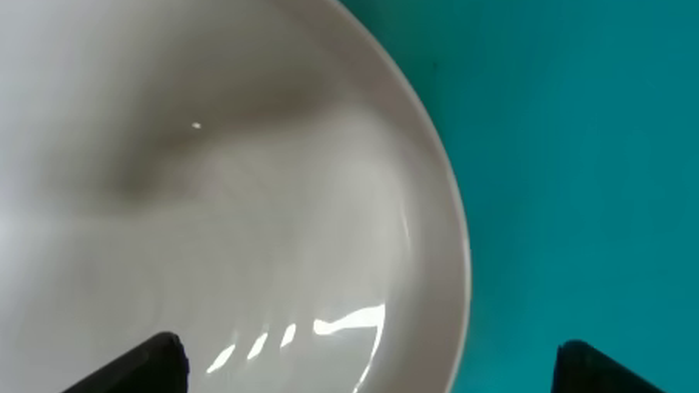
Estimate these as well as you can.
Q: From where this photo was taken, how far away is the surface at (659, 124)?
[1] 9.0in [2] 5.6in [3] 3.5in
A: [2] 5.6in
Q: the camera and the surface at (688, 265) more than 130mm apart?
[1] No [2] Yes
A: [2] Yes
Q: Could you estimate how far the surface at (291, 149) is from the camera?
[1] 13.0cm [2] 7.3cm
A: [1] 13.0cm
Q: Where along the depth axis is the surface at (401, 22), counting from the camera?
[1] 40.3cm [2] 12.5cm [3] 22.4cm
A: [2] 12.5cm
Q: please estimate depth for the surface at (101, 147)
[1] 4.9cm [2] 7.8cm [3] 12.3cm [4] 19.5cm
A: [3] 12.3cm
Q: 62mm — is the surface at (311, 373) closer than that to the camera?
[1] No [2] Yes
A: [1] No
